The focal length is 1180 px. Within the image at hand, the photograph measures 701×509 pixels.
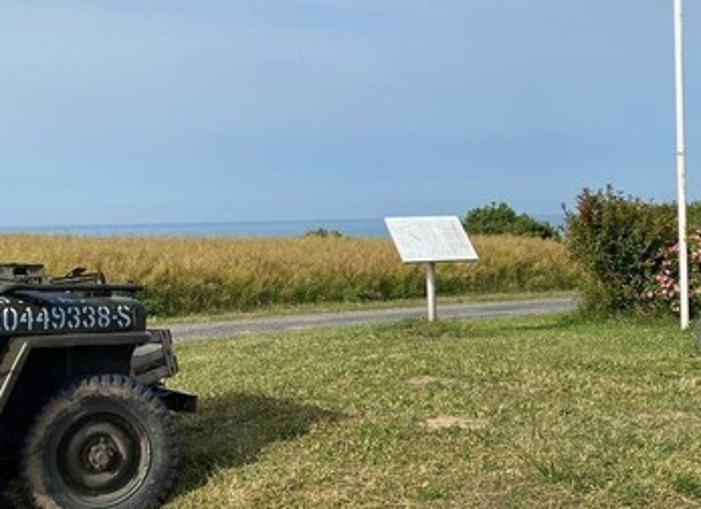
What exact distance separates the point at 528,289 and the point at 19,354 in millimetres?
26216

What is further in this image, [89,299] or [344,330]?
[344,330]

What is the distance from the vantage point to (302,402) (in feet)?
27.5

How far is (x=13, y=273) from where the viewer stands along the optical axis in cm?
696

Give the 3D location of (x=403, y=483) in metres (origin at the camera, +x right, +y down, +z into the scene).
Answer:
(0.26, 1.15, 5.97)

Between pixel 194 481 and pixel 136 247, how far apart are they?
74.3ft

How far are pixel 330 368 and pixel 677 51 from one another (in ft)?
21.1

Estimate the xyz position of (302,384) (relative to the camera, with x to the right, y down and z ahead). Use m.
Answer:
(-0.38, 1.02, 9.18)

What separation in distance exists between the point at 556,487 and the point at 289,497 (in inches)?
51.1

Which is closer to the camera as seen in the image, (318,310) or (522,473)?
(522,473)

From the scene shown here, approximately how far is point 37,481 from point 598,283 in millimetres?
11808

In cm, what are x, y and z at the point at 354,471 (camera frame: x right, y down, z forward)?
(2, 115, 627)

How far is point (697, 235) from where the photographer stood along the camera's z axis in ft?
52.1

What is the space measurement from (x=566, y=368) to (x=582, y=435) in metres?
2.85

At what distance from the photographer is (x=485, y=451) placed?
666 cm

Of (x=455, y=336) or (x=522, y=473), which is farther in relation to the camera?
(x=455, y=336)

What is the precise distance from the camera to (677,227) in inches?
606

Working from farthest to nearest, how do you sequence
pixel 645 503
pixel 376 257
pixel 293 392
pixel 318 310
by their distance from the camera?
pixel 376 257 > pixel 318 310 > pixel 293 392 > pixel 645 503

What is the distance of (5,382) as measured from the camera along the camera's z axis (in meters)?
5.60

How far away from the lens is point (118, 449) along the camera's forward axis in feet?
19.8

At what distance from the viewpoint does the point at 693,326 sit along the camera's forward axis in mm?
14423

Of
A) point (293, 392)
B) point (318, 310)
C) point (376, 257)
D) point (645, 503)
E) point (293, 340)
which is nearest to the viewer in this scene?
point (645, 503)

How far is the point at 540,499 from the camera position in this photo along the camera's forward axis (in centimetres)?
563
